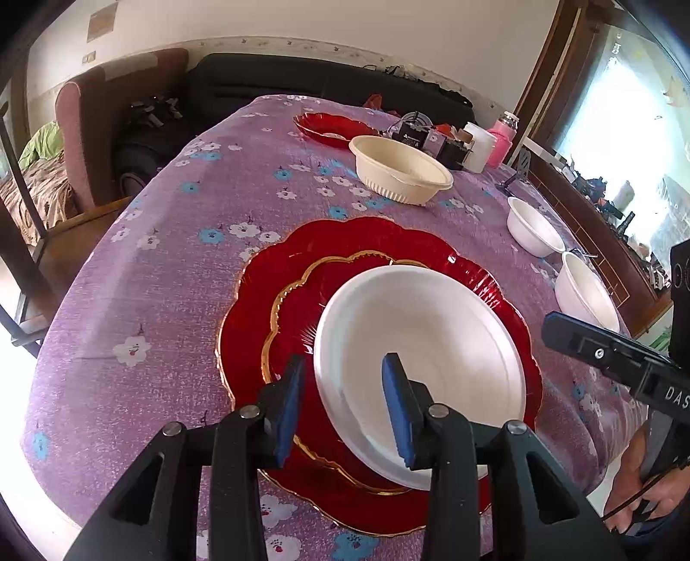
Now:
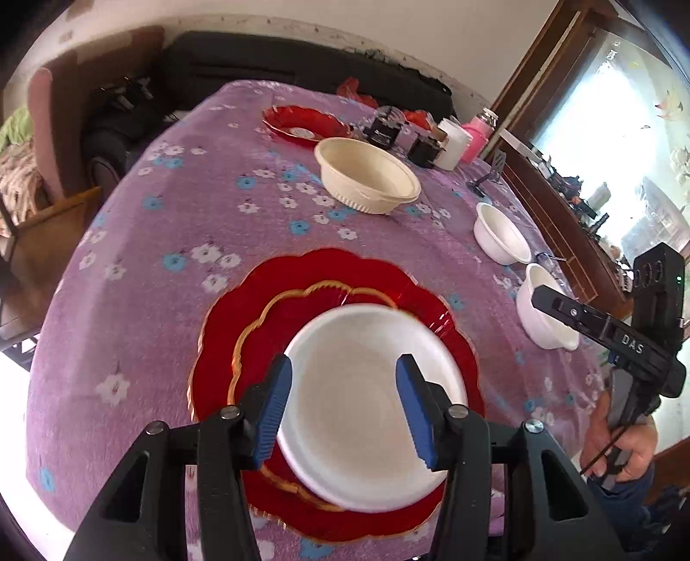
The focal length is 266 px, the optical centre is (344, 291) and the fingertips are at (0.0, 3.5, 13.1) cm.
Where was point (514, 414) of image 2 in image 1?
[565, 399]
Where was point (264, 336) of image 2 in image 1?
[305, 297]
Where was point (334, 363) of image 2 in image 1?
[381, 324]
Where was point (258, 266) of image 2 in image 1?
[298, 229]
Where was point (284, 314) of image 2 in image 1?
[327, 278]
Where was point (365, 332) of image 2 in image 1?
[414, 295]
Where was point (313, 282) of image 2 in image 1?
[356, 251]
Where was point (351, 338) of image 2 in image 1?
[399, 300]
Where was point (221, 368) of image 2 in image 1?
[255, 328]
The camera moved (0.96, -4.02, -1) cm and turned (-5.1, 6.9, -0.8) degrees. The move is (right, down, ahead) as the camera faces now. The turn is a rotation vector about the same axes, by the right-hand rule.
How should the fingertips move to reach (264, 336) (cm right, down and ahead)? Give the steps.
Match in image 1: (305, 297)
Lens distortion: small
Corrected for the turn = (305, 297) rotated by (5.1, -6.9, 0.8) degrees = (271, 272)
Disparity in y = 272 - 336 = -64 px
Pixels from centre = 272 - 291 = -19 px
Depth = (focal length · move down - pixels from centre · move ahead) / disparity = (266 · (-4.02) - (-19) · (-1)) / (-64) = (-1069.32 - 19) / (-64) = -1088.32 / (-64) = 17.0 cm
Right of the camera ≈ -5.3 cm
Down from the camera ≈ 3.0 cm
From the fingertips = (right, down, depth) - fingertips = (-5.3, 3.0, 17.0) - (0.0, 3.5, 13.1) = (-5.3, -0.5, 3.9) cm
Is that point where the fingertips would close? no
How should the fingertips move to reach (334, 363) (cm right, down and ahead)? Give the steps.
Match in image 1: (381, 324)
Lens distortion: small
Corrected for the turn = (381, 324) rotated by (5.1, -6.9, 0.8) degrees = (348, 300)
Disparity in y = 300 - 363 = -63 px
Pixels from centre = 300 - 291 = 9 px
Depth = (focal length · move down - pixels from centre · move ahead) / disparity = (266 · (-4.02) - 9 · (-1)) / (-63) = (-1069.32 - (-9)) / (-63) = -1060.32 / (-63) = 16.8 cm
Right of the camera ≈ -0.7 cm
Down from the camera ≈ 4.7 cm
From the fingertips = (right, down, depth) - fingertips = (-0.7, 4.7, 16.8) - (0.0, 3.5, 13.1) = (-0.7, 1.2, 3.7) cm
Is that point where the fingertips would close? no
